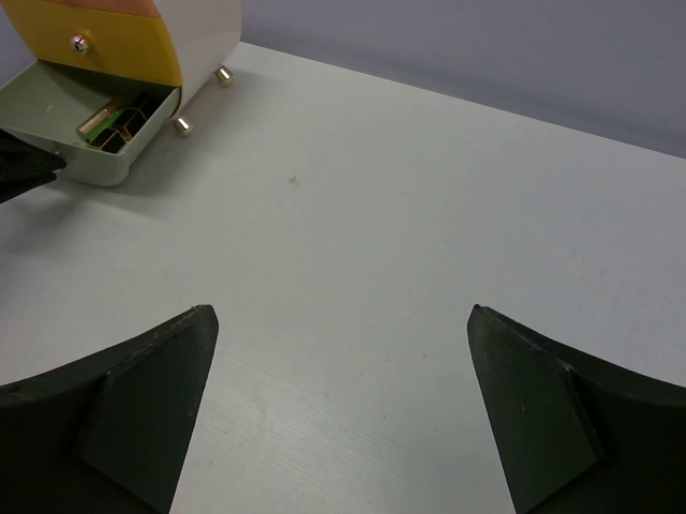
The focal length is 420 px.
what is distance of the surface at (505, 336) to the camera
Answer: 11.4cm
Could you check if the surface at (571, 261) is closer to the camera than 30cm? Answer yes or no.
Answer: no
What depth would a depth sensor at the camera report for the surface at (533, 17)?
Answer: 53.5cm
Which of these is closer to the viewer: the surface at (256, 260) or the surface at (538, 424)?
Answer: the surface at (538, 424)
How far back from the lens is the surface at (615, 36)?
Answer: 51.1cm
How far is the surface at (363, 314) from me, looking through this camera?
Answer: 42.5cm
